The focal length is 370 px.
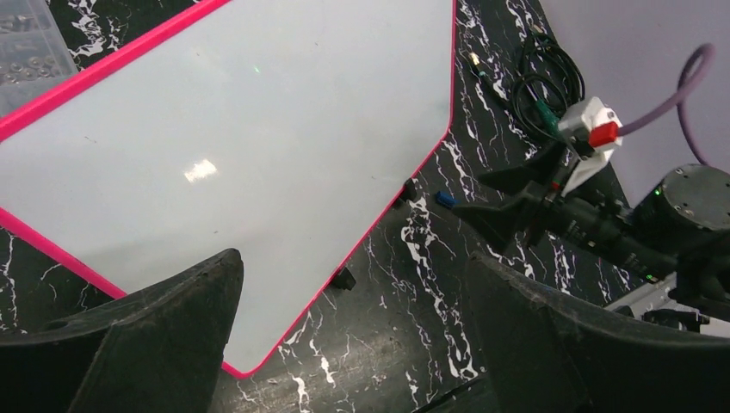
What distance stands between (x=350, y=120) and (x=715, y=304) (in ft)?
1.144

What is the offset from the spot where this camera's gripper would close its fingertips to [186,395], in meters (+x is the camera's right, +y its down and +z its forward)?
(-0.044, 0.032, -0.050)

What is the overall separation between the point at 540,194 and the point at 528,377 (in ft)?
0.920

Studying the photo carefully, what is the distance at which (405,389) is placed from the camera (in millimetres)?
441

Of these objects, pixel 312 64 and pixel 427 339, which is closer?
pixel 312 64

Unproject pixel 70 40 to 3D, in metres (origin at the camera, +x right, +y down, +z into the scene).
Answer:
(-0.310, -0.184, 0.395)

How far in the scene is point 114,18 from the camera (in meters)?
0.421

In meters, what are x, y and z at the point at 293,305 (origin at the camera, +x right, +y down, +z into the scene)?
(-0.065, 0.095, 0.373)

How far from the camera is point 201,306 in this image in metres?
0.109

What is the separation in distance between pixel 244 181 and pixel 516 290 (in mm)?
203

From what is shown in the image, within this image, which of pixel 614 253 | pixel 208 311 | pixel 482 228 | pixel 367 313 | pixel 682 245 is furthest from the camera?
pixel 367 313

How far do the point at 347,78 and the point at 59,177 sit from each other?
207mm

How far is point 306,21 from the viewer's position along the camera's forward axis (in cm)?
24.7

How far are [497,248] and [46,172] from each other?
1.292ft

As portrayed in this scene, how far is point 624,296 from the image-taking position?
655mm

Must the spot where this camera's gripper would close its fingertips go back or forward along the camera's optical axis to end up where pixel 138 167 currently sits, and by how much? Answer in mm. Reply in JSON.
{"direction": "forward", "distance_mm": 45}

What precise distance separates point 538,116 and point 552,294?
682mm

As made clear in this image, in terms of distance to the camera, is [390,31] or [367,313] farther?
[367,313]

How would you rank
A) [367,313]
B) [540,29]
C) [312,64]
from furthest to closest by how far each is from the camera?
[540,29] > [367,313] > [312,64]

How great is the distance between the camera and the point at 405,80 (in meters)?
0.375

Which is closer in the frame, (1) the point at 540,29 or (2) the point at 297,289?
(2) the point at 297,289

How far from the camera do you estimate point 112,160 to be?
183 millimetres

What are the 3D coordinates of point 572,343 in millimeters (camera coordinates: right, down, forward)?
(43, 27, 75)

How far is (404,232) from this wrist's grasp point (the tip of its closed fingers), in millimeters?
359

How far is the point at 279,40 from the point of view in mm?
234

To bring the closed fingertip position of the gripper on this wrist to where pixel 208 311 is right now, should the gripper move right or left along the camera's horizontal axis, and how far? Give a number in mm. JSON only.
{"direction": "left", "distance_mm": 44}

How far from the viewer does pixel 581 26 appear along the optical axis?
78.7 centimetres
